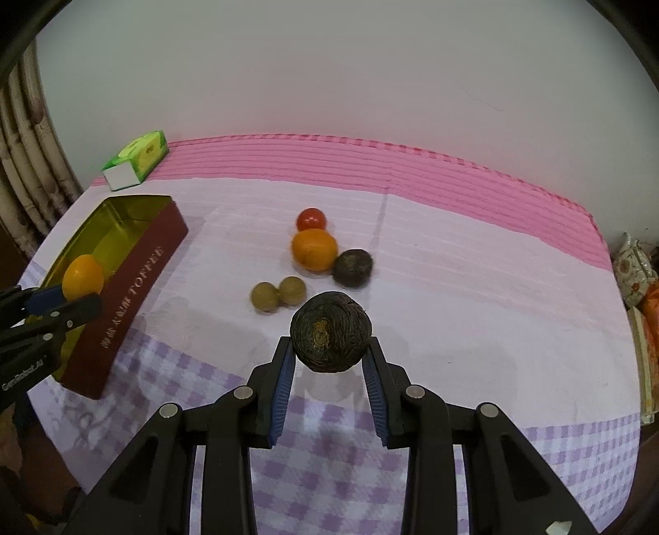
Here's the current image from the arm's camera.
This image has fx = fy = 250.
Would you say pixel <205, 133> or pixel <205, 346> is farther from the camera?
pixel <205, 133>
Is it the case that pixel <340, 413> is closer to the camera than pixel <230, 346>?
yes
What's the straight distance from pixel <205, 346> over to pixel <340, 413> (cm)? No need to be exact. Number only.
12
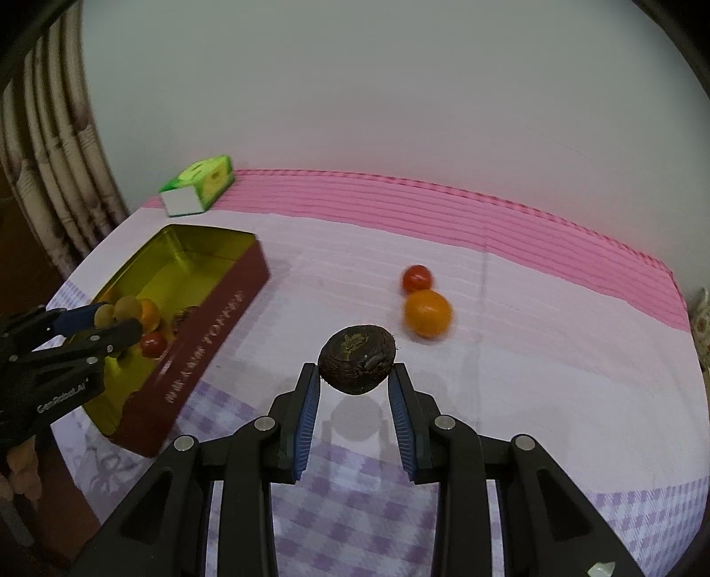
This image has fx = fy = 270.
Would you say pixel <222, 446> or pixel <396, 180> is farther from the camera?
pixel <396, 180>
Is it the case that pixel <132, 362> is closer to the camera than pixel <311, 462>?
no
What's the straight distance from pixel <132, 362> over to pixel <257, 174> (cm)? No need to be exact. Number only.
43
